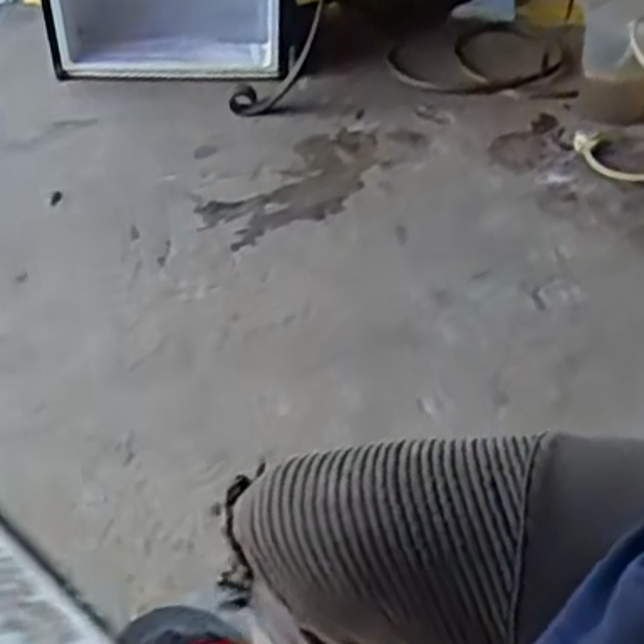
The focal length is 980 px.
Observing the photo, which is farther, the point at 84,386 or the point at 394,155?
the point at 394,155

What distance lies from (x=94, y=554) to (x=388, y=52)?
1317 millimetres

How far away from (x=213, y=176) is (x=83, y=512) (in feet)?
2.316

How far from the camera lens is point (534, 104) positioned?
1.877m

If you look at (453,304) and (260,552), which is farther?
(453,304)

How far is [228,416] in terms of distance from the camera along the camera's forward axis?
133.2cm

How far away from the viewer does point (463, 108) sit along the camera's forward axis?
1871mm

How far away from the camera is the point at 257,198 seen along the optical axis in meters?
1.699

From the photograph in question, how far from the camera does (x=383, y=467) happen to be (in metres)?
0.591

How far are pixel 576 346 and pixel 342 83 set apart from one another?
0.792 meters

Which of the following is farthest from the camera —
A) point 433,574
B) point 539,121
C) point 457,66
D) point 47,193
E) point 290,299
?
point 457,66

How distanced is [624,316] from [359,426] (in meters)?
0.481

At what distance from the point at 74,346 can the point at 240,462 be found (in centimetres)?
29.6

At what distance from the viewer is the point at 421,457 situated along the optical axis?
595 mm

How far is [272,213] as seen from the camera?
1.671 meters

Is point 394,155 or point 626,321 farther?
point 394,155

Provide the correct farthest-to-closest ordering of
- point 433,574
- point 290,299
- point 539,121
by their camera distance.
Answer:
point 539,121 > point 290,299 > point 433,574

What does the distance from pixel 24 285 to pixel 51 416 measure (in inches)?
10.79

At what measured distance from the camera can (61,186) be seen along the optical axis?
1.663m

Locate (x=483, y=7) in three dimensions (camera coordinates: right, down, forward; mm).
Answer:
(369, -717, 2198)

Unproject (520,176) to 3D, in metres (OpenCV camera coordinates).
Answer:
(0.349, -0.256, 1.721)

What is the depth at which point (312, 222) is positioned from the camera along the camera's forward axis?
64.62 inches

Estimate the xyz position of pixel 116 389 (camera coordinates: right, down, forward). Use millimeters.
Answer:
(-276, 91, 1317)
